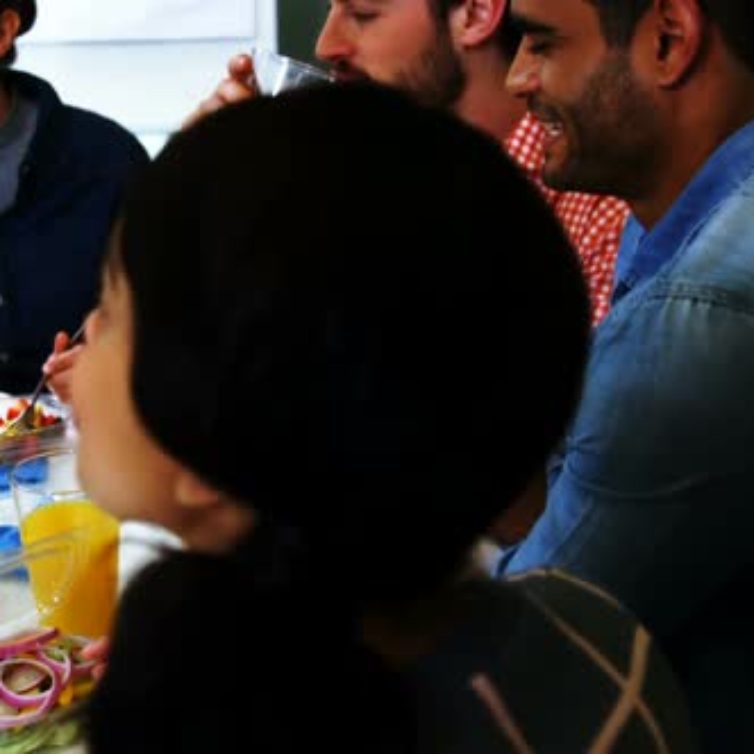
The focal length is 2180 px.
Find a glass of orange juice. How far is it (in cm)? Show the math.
Location: (66, 521)
Endpoints: (42, 453), (94, 637)
Apparent size = sqrt((94 - 42)**2 + (637 - 453)**2) = 191 px
Actual size ~ 13.7 cm
Distance from the camera = focal length * actual size / apparent size = 2180 * 13.7 / 191 = 156.4 cm
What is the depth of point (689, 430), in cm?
146.9
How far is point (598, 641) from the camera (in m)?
1.24
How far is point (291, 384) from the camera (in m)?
1.06
